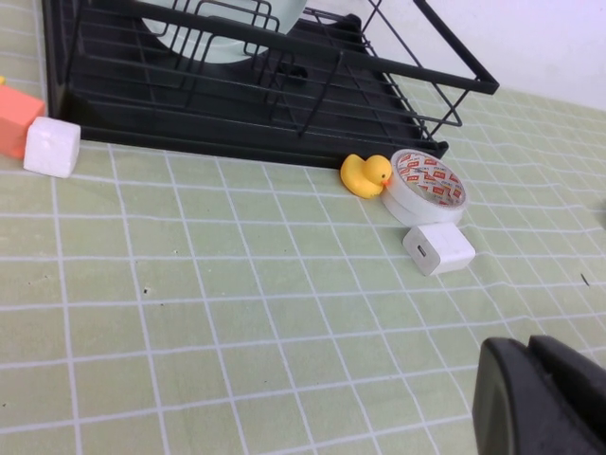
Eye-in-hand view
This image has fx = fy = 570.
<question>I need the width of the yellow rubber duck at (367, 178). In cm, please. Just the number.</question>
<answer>5.1</answer>
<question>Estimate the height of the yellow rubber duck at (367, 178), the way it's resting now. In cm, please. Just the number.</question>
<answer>4.0</answer>
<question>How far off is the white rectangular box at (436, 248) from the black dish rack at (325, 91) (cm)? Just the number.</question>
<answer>18.1</answer>
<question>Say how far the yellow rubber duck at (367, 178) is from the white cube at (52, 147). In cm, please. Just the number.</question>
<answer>29.8</answer>
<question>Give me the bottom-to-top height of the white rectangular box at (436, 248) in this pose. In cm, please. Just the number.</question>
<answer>2.8</answer>
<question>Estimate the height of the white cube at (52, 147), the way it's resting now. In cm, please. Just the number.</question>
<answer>3.6</answer>
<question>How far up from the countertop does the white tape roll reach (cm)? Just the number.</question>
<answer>3.5</answer>
